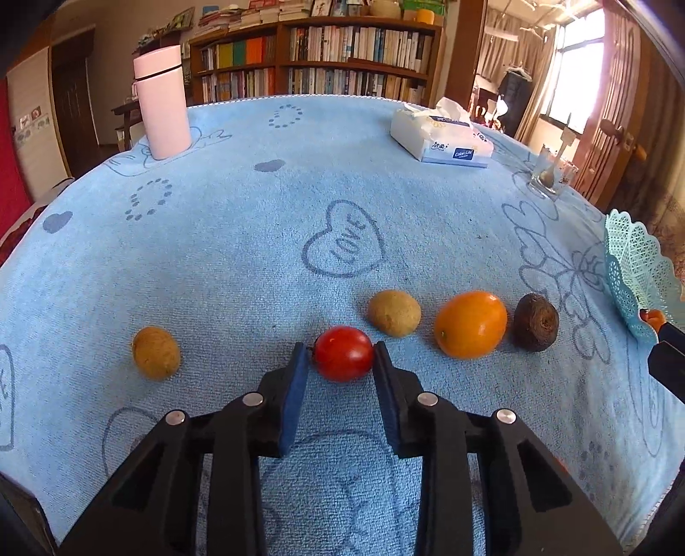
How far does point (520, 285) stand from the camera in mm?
175

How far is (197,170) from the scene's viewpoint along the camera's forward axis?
22.8 centimetres

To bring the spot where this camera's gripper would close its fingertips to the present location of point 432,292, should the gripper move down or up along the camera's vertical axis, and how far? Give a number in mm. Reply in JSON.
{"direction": "up", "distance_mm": 28}

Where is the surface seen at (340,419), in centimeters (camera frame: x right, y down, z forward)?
(0.0, 6.3, 10.9)

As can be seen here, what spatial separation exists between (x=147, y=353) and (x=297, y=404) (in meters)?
0.076

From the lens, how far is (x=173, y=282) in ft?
0.474

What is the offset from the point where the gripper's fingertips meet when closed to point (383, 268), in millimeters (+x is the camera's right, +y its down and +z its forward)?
(29, -43, 41)

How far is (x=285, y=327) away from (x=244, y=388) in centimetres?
4.0

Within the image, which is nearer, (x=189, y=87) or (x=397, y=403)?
(x=397, y=403)

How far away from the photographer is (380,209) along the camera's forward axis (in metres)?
0.213

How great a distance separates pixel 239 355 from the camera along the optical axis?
12.4cm

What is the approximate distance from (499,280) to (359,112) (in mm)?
333

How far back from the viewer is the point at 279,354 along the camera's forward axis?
0.127 meters

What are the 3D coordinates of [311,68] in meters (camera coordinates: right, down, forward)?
(-0.147, -1.129, 1.047)

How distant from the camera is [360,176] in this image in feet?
0.792

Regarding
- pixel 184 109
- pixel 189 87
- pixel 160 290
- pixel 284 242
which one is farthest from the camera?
pixel 189 87

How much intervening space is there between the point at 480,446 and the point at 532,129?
483.9 centimetres

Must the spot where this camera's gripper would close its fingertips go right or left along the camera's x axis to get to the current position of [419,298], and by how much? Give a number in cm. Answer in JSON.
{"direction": "right", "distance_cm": 5.0}

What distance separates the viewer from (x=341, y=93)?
1.105 m

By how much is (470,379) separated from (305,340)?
0.307 feet

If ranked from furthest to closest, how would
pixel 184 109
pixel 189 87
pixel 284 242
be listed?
1. pixel 189 87
2. pixel 184 109
3. pixel 284 242

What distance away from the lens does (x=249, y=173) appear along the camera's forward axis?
229 mm

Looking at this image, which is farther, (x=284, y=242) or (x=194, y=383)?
(x=284, y=242)

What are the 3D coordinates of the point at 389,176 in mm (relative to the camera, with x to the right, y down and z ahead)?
(50, -106, 248)

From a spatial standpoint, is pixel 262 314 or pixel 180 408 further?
pixel 262 314

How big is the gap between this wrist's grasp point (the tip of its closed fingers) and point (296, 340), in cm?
2.3

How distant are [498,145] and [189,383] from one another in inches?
22.13
